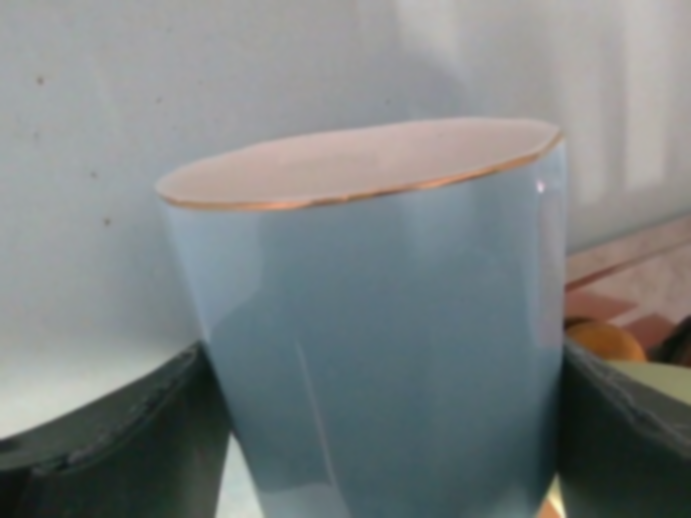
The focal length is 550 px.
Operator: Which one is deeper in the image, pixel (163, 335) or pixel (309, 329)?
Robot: Pixel (163, 335)
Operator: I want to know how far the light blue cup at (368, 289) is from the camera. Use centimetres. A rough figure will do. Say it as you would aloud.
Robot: Nine centimetres
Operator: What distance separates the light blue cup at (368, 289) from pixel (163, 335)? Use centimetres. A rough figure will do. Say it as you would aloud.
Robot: Eight centimetres
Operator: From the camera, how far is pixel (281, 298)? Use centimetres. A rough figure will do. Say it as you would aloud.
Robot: Nine centimetres
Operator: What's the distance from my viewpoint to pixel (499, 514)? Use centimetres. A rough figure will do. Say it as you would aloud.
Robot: Eleven centimetres
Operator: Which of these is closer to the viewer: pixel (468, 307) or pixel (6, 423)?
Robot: Pixel (468, 307)
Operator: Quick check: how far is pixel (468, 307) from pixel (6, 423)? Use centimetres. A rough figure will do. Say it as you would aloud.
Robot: Eleven centimetres
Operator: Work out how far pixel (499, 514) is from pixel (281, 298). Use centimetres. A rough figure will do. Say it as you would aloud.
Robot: Seven centimetres
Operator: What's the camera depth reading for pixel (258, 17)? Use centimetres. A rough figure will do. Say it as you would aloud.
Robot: Fifteen centimetres
